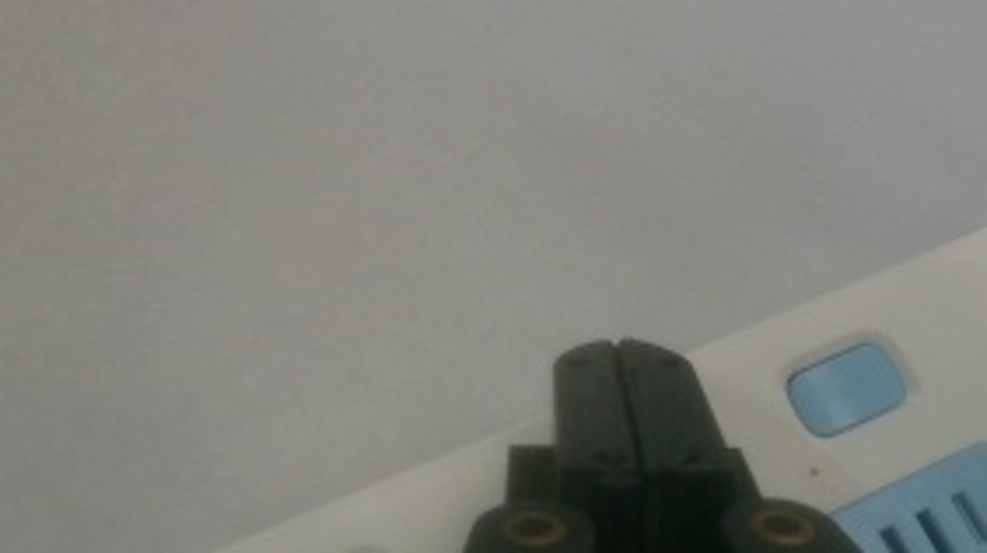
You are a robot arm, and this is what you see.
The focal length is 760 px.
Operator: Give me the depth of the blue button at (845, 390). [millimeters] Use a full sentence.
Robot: In this image, the depth of the blue button at (845, 390) is roughly 119 millimeters.
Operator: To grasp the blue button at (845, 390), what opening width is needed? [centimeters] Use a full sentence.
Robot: For the blue button at (845, 390), the width is 1.1 centimeters.
